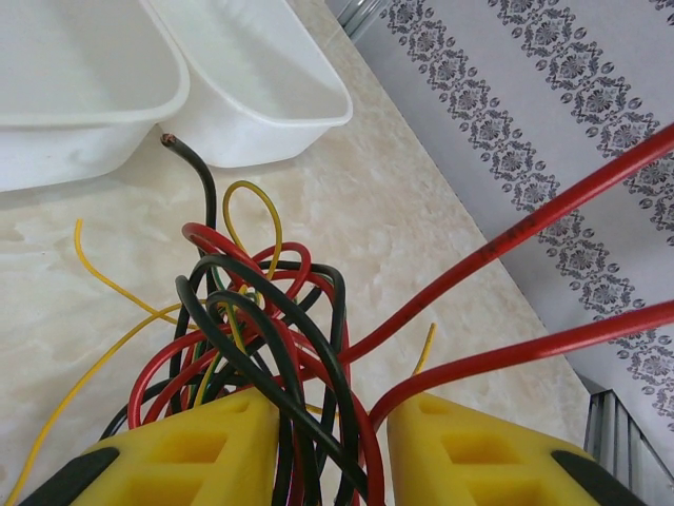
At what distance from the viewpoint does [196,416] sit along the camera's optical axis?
2.96 inches

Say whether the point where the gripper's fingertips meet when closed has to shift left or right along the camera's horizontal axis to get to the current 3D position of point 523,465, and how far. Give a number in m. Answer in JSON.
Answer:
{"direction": "right", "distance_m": 0.028}

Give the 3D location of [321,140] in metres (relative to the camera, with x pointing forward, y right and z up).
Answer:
(0.418, -0.008, 0.116)

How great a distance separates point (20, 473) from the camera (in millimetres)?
147

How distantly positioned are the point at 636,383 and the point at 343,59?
0.630 m

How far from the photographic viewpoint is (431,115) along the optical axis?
0.686 meters

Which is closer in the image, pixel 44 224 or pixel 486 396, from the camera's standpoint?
pixel 44 224

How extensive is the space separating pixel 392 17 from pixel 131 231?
0.636m

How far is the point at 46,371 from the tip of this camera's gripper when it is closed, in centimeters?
13.8

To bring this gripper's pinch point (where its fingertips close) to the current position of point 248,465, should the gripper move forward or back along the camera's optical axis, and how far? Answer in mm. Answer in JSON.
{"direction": "back", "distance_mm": 30}

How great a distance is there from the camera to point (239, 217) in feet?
0.938

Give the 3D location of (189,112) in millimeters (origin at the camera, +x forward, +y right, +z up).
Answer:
(256, -88, 90)

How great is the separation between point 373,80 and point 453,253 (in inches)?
11.80

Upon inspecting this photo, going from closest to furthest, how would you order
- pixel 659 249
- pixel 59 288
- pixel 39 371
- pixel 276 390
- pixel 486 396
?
pixel 276 390
pixel 39 371
pixel 59 288
pixel 486 396
pixel 659 249

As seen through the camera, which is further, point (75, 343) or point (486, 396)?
point (486, 396)

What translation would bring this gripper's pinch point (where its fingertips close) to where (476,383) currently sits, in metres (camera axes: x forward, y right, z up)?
(0.286, 0.134, -0.082)

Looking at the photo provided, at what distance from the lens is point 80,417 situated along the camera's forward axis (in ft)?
0.547

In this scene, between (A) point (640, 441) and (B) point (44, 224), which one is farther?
(A) point (640, 441)

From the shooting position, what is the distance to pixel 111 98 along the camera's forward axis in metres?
0.249

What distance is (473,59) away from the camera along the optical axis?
63.0 cm

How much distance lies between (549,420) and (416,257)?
22.7 centimetres

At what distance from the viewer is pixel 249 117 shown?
0.241m

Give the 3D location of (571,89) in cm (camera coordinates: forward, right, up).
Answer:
(56.7, 33.4, 23.2)

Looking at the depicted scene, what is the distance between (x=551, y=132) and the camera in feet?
1.945

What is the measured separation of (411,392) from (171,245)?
0.193 m

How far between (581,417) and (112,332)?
536 mm

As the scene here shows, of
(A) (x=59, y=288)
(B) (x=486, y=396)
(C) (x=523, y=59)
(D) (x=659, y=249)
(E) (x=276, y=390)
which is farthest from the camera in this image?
(C) (x=523, y=59)
